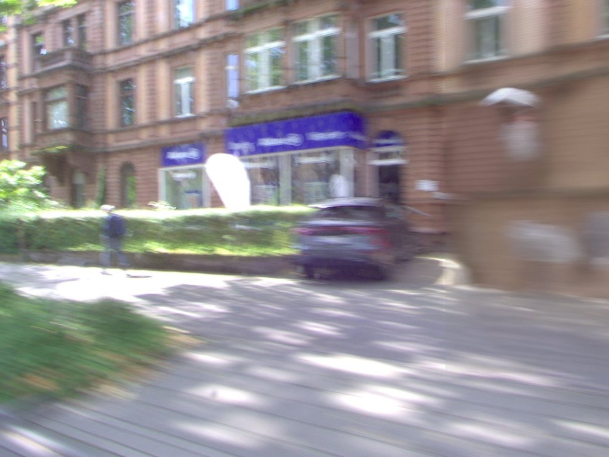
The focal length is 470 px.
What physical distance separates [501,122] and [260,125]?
781 cm

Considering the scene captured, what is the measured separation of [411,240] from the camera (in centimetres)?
1269

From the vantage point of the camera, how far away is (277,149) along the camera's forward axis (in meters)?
16.2

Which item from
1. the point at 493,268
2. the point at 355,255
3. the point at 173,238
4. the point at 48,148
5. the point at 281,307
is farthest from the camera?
the point at 48,148

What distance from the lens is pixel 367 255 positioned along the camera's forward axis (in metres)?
9.20

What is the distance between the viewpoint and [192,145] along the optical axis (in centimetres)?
2016

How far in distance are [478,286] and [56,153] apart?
22232 millimetres

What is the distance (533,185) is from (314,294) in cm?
941

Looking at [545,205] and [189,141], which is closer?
[545,205]

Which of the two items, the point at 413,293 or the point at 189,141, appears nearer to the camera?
the point at 413,293

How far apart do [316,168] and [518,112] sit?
264 inches

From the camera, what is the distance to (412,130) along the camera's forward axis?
15445 millimetres

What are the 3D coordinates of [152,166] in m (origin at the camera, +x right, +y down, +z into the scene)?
(-6.93, -2.70, 21.32)

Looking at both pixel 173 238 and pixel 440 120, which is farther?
pixel 440 120

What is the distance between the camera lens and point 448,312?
6.97 metres

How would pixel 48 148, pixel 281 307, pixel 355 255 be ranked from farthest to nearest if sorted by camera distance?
pixel 48 148 → pixel 355 255 → pixel 281 307

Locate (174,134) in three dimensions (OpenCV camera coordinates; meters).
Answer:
(-5.79, -4.00, 20.75)

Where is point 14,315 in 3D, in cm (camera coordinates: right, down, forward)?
(-317, 92, 506)

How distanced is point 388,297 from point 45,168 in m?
23.7

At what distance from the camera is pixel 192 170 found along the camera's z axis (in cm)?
2100

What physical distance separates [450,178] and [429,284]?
7.25 meters

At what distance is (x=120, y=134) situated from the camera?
22.4m

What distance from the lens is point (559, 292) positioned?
27.5 ft
